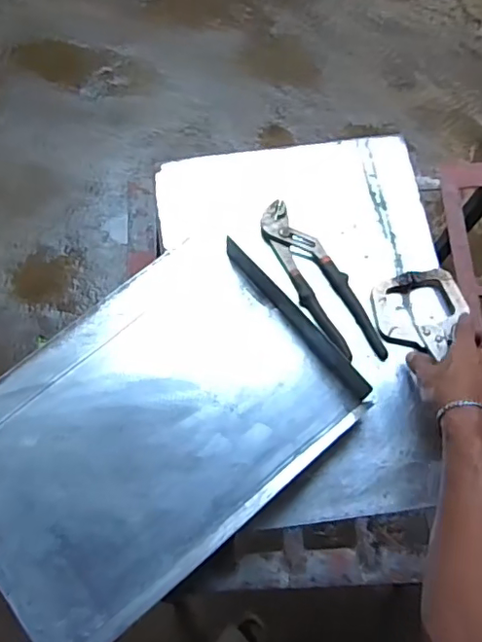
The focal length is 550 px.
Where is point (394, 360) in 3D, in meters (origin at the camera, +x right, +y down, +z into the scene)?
(0.188, 0.050, 0.675)

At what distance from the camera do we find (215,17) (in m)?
2.087

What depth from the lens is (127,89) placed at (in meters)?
1.988

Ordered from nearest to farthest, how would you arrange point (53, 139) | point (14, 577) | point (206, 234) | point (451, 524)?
point (451, 524), point (14, 577), point (206, 234), point (53, 139)

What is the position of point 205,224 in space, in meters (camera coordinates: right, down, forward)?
(-0.048, -0.130, 0.760)

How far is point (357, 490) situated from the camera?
619 millimetres

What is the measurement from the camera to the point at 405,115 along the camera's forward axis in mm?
1898

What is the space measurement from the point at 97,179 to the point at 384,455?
1495 mm

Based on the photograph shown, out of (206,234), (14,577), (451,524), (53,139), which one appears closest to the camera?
(451,524)

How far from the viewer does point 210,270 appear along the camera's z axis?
2.403ft

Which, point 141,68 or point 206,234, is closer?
point 206,234

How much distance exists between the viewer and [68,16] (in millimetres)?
2078

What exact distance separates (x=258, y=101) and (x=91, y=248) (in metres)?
0.768

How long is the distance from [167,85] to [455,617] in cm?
193.5

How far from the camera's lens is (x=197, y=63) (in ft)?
6.606

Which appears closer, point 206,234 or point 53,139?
point 206,234

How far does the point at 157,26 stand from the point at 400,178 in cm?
167.2

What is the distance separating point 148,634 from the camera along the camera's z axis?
1.284 meters

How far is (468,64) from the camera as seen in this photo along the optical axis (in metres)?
1.986

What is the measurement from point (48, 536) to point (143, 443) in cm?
14.6

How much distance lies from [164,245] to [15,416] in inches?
11.36

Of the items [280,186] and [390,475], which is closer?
[390,475]

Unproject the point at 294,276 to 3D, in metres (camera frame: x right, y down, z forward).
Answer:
(0.068, -0.055, 0.711)
